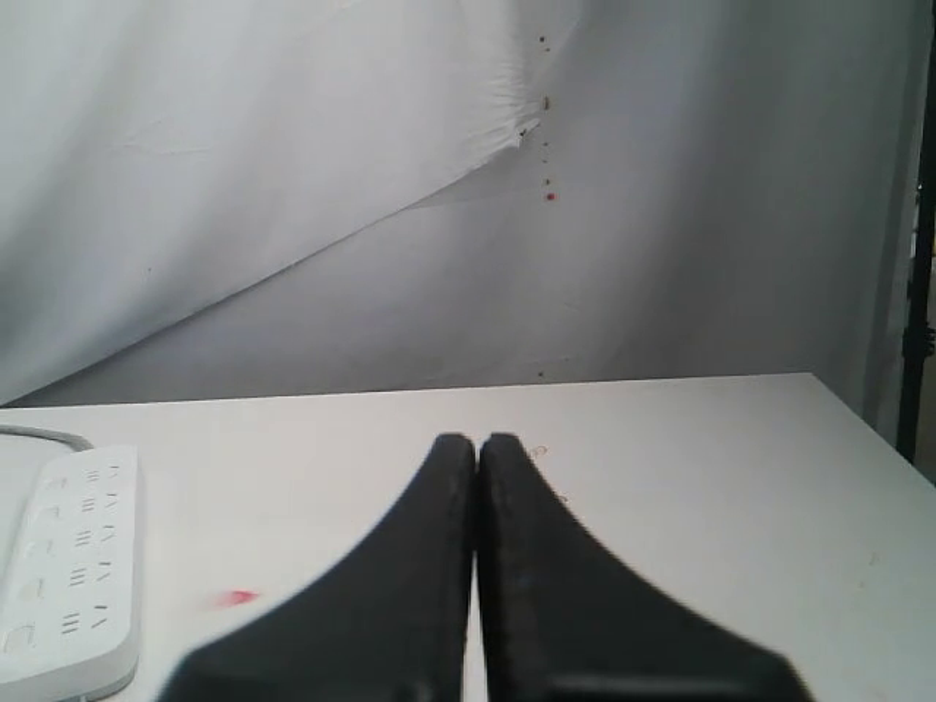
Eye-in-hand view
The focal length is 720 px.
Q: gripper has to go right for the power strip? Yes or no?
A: No.
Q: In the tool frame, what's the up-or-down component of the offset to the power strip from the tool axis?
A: 22.1cm down.
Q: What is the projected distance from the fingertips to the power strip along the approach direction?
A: 22.7cm.
